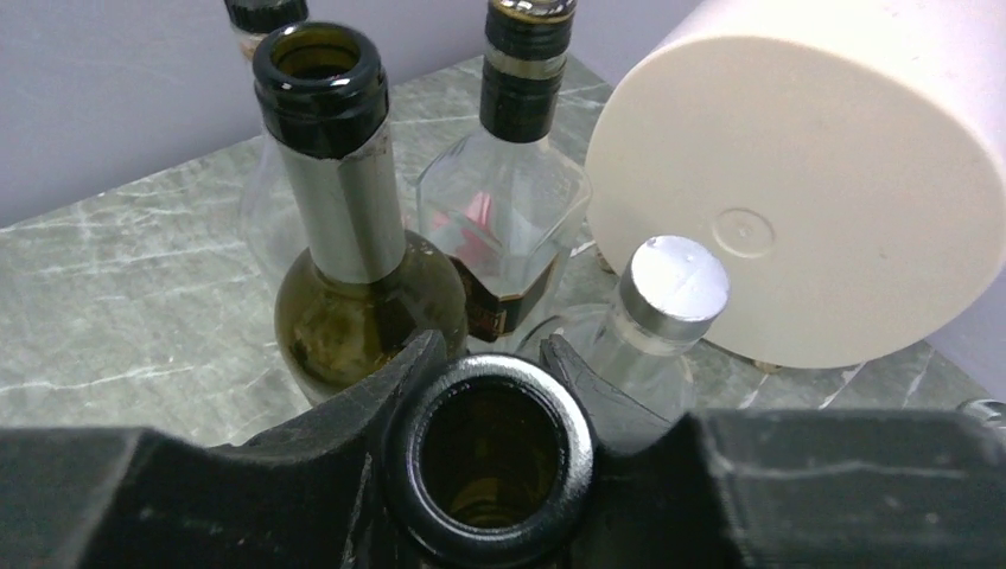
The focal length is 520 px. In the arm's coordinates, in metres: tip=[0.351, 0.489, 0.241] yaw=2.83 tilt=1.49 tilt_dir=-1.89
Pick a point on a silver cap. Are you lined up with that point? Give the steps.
Silver cap: at (672, 283)
Going straight down, the gripper lands at: (464, 512)
Gap right in the picture ~ 0.054 m
Gap up in the picture ~ 0.022 m
Picture right, in the arm's axes = (cos(yaw), sin(yaw)) = (cos(2.83), sin(2.83)) = (-0.952, 0.307)
Picture up, in the arm's axes = (-sin(yaw), cos(yaw)) = (-0.307, -0.952)
Move = gap right * picture right + gap up * picture up = 0.054 * (-0.952, 0.307) + 0.022 * (-0.307, -0.952) = (-0.058, -0.004) m
Target = tip + move = (0.351, 0.489) + (-0.058, -0.004) = (0.293, 0.485) m
Distance to move = sqrt((-0.058)**2 + (-0.004)**2) = 0.058 m
Lined up (within 0.02 m)? 0.058 >= 0.02, so no
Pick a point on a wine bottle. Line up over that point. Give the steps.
Wine bottle: at (501, 189)
Going straight down, the gripper lands at: (464, 512)
Gap right in the picture ~ 0.002 m
Gap up in the picture ~ 0.082 m
Picture right, in the arm's axes = (cos(yaw), sin(yaw)) = (cos(2.83), sin(2.83)) = (-0.952, 0.307)
Picture up, in the arm's axes = (-sin(yaw), cos(yaw)) = (-0.307, -0.952)
Move = gap right * picture right + gap up * picture up = 0.002 * (-0.952, 0.307) + 0.082 * (-0.307, -0.952) = (-0.027, -0.077) m
Target = tip + move = (0.351, 0.489) + (-0.027, -0.077) = (0.324, 0.412) m
Distance to move = sqrt((-0.027)**2 + (-0.077)**2) = 0.082 m
Already lined up (within 0.02 m)? 0.082 >= 0.02, so no
